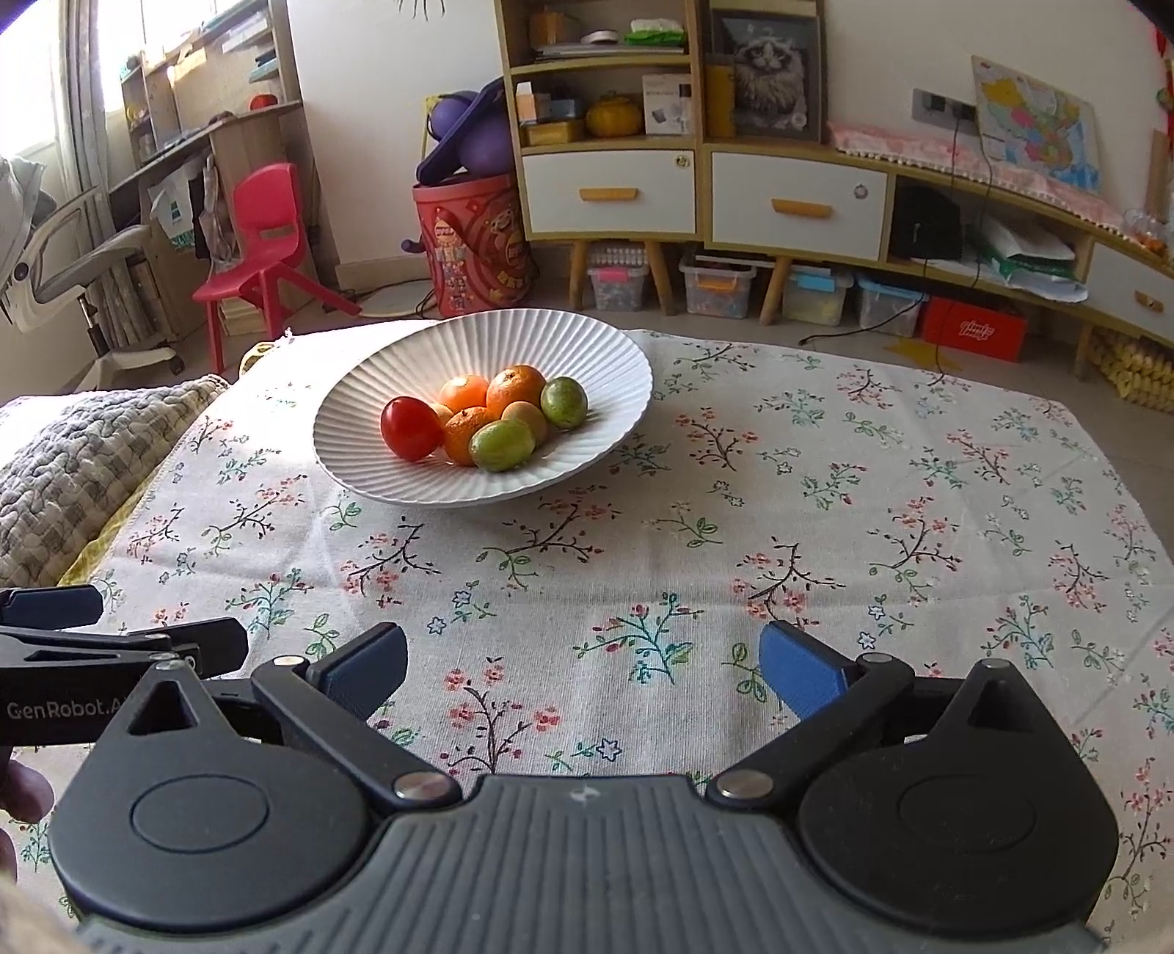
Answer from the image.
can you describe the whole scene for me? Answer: a gripper with blue pads is held over a table covered in a floral cloth, with part of another gripper at the left. a white ribbed dish on the table holds a red tomato and other small round fruits in orange, green and tan. behind it is a home room with a red plastic chair, a red bin with purple things on top, and a long wooden cabinet with white drawers.
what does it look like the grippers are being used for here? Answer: they seem to be getting ready to pick things out of the dish on the table.
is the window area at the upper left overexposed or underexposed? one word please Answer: overexposed
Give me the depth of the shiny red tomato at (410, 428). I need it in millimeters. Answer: 296
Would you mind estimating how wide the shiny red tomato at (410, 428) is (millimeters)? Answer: 34
